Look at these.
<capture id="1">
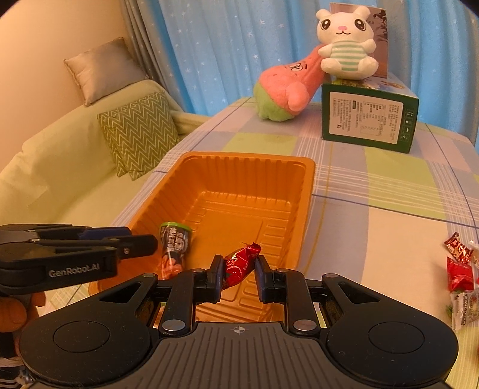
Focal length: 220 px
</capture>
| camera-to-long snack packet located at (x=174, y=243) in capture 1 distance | 27.8 cm |
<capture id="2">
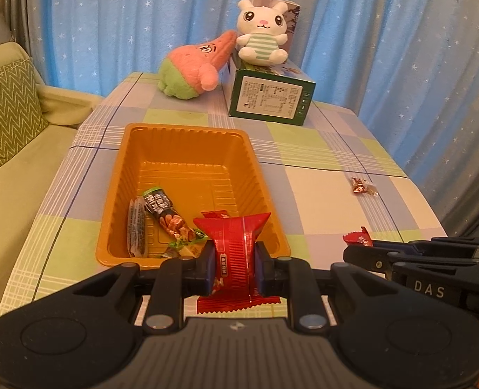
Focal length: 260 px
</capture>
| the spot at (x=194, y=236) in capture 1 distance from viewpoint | 32.0 cm |
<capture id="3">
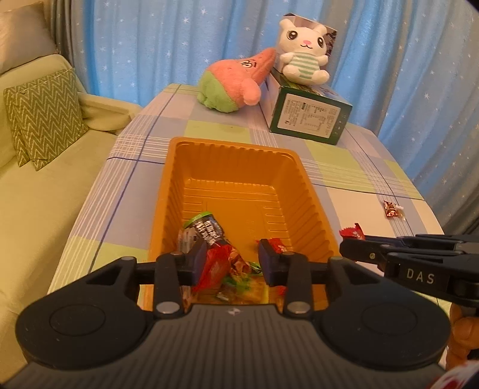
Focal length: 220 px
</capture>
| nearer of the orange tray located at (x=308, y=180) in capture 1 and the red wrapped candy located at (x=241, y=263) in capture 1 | The red wrapped candy |
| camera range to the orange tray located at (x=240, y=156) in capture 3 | 36.0 cm |
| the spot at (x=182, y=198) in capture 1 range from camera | 34.8 cm |
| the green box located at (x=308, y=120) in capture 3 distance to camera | 51.8 cm |
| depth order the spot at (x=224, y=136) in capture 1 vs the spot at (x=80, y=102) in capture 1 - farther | The spot at (x=80, y=102) in capture 1 |
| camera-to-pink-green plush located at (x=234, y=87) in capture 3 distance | 51.1 cm |
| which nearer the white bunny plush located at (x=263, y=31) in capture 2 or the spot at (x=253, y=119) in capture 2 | The white bunny plush located at (x=263, y=31) in capture 2 |
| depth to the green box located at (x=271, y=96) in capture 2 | 60.2 cm |
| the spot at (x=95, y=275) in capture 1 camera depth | 11.3 cm |
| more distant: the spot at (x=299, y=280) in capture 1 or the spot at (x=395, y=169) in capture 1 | The spot at (x=395, y=169) in capture 1 |
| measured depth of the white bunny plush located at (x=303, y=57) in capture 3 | 44.7 cm |
